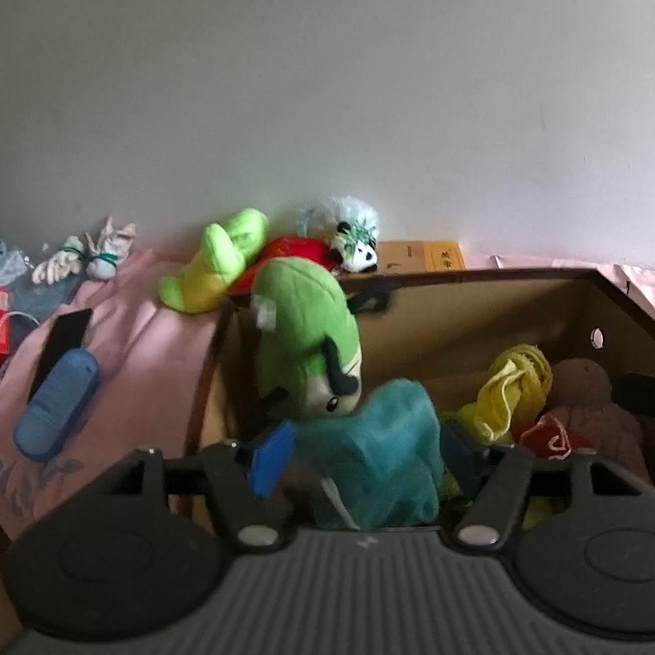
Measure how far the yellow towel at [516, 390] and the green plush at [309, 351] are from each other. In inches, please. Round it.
Around 6 inches.
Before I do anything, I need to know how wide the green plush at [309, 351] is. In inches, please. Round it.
Close to 2 inches.
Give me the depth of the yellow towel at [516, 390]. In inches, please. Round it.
10 inches or so.
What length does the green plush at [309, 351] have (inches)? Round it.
4 inches or so.
